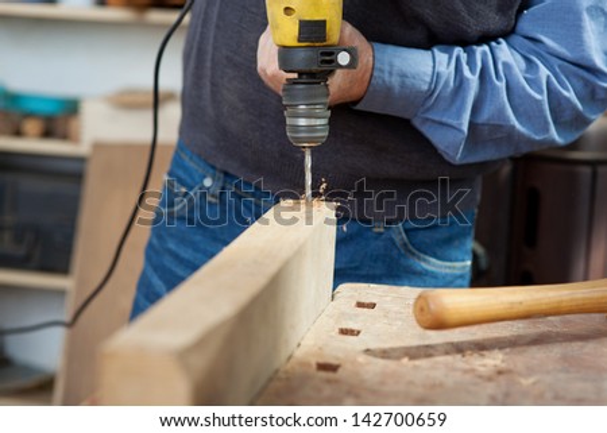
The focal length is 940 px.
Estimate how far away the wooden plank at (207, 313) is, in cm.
69.9
